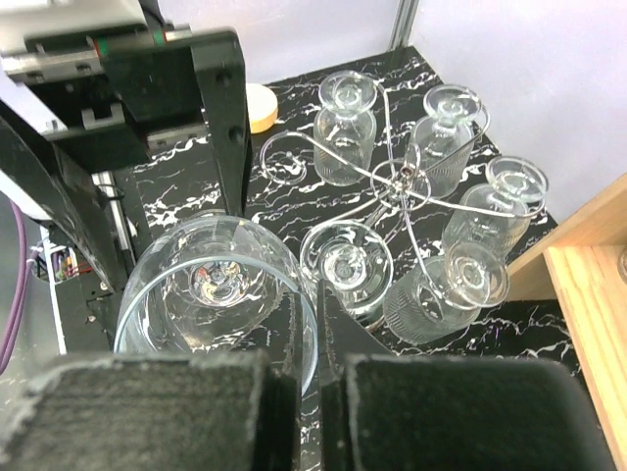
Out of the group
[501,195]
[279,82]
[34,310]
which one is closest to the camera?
[501,195]

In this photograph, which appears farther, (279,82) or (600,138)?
(279,82)

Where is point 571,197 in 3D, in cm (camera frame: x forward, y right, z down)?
(68.2, 45.7, -7.5)

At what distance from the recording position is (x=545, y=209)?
742 mm

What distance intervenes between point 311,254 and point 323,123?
7.07 inches

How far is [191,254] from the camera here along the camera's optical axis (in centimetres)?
14.7

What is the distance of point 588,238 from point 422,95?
540mm

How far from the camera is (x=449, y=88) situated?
388 mm

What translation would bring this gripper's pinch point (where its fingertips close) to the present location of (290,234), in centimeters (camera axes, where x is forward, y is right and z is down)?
(53.6, -4.6, -2.9)

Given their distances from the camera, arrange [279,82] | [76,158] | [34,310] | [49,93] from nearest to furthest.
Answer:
[49,93] → [76,158] → [34,310] → [279,82]

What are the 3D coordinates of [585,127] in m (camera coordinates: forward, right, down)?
(0.612, 0.432, -0.181)

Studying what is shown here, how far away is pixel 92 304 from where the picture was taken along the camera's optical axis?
601 mm

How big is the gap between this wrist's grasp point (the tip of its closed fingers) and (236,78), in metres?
0.10

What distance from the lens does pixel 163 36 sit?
166 mm

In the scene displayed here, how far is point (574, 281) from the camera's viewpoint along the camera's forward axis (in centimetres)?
43.9

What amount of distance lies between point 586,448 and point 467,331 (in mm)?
649

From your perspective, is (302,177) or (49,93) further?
(302,177)

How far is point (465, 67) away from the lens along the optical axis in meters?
0.81

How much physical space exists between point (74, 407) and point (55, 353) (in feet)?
2.21

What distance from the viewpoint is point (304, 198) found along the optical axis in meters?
0.72

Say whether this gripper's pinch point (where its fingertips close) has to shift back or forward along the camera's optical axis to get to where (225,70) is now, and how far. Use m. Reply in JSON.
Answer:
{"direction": "forward", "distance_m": 0.023}

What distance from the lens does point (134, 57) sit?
0.17 meters

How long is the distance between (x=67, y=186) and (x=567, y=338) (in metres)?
0.72

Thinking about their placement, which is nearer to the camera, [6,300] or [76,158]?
[76,158]

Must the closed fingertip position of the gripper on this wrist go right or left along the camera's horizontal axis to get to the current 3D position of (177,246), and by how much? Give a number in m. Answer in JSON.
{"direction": "left", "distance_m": 0.055}

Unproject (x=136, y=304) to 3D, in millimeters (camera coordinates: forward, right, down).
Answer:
(134, -64, 23)

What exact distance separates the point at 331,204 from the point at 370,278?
438 millimetres
